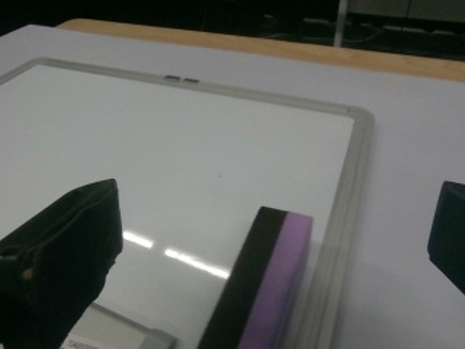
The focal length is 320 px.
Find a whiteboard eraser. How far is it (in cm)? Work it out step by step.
Position in the image: (263, 287)
Edges: (231, 272), (292, 299)
Size in pixels = √((292 - 231)² + (299 - 272)²) = 67 px
Actual size ≈ 2.9 cm
Distance from the camera = focal length · actual size / size in pixels = 320 · 2.9 / 67 = 13.9 cm
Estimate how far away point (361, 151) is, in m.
0.27
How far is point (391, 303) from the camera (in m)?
0.18
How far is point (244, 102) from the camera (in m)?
0.33
